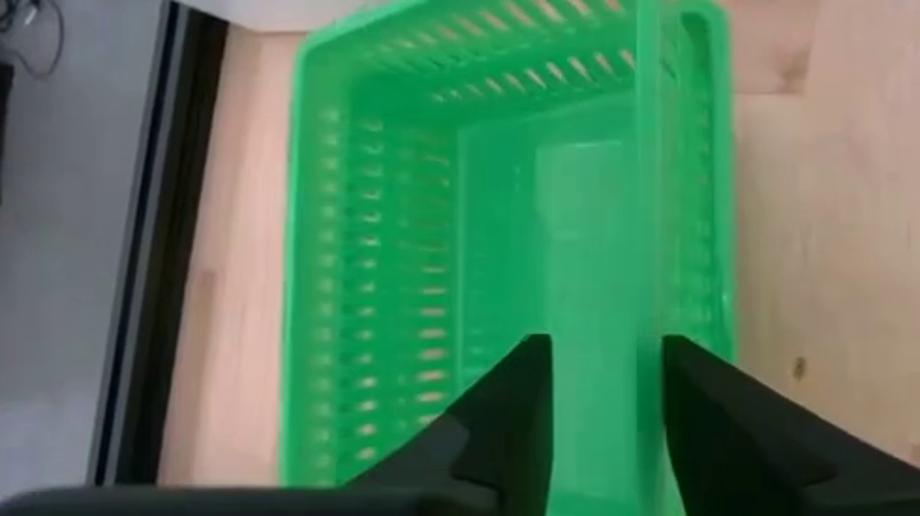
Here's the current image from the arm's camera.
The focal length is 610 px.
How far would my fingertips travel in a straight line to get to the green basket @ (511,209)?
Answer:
9.9 centimetres from the fingertips.
